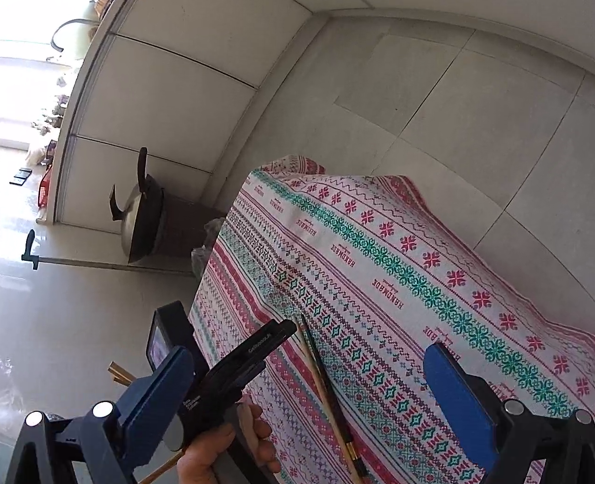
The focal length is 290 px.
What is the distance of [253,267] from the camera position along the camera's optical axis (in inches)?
16.41

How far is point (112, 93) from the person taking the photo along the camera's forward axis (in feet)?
2.503

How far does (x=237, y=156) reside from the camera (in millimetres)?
1171

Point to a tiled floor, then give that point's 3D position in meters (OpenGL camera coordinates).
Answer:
(477, 101), at (0.353, 0.293, -0.442)

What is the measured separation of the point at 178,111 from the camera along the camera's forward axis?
3.051 ft

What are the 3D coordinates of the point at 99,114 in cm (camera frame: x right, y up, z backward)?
(-71.6, 48.1, -78.3)

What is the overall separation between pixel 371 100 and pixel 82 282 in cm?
108.5

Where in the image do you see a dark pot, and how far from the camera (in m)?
(139, 222), 0.827 m

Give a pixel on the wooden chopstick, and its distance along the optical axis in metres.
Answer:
(337, 427), 0.245 metres

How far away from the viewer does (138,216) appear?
0.815 m

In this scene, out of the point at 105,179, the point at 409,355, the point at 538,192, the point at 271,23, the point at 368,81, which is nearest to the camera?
the point at 409,355

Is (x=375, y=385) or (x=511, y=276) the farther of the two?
(x=511, y=276)

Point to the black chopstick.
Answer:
(327, 383)

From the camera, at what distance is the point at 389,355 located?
231 millimetres

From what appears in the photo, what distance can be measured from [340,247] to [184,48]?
0.958 metres

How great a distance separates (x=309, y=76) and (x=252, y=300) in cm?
87.3

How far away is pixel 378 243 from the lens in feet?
0.875

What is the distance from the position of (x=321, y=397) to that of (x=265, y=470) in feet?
0.357

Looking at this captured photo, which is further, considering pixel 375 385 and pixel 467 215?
pixel 467 215

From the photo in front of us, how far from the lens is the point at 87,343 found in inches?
25.45

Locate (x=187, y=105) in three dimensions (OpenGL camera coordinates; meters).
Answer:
(-0.411, 0.516, -0.936)
